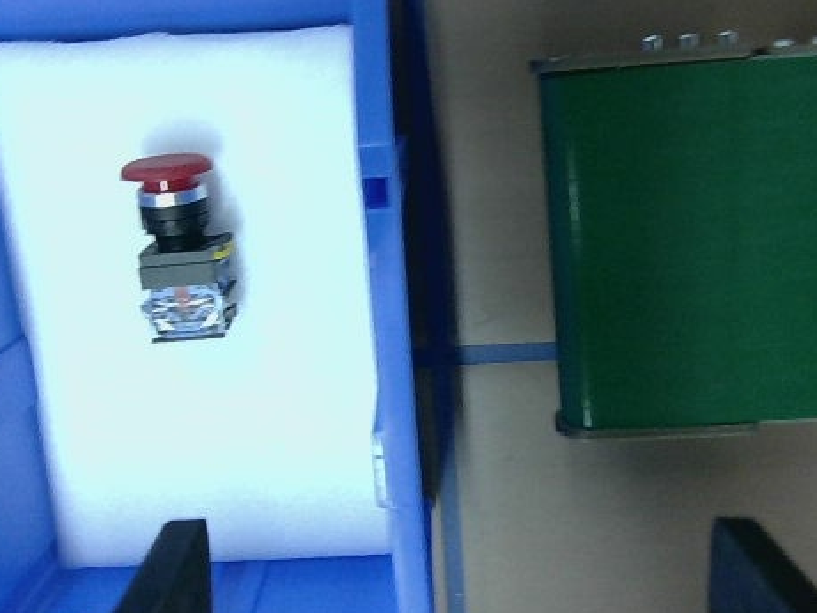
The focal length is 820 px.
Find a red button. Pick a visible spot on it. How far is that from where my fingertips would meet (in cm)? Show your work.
Where the fingertips would meet: pixel (467, 535), depth ≈ 16.0 cm
Red button: pixel (163, 174), depth ≈ 34.1 cm
Forward = object depth − fingertip depth = 34.1 − 16.0 = 18.1 cm
Right of the fingertips ≈ -11.2 cm
Down from the fingertips ≈ -8.5 cm
Total distance = √(forward² + right² + down²) = √(18.1² + (-11.2)² + (-8.5)²) = 22.9 cm
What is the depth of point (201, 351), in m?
0.38
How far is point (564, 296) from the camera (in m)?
0.34
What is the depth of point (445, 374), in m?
0.41
